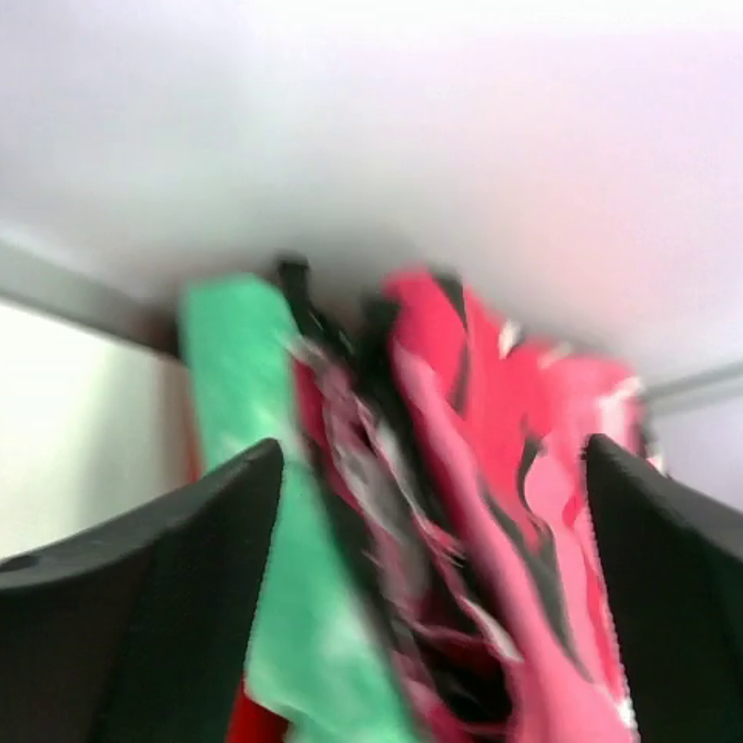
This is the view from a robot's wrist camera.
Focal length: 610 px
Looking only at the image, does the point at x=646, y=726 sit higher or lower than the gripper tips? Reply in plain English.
The point at x=646, y=726 is lower in the image.

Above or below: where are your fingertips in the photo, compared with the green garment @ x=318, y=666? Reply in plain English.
In the photo, the fingertips are above the green garment @ x=318, y=666.

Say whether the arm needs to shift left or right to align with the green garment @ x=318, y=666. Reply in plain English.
To center on the green garment @ x=318, y=666, the arm must translate left.

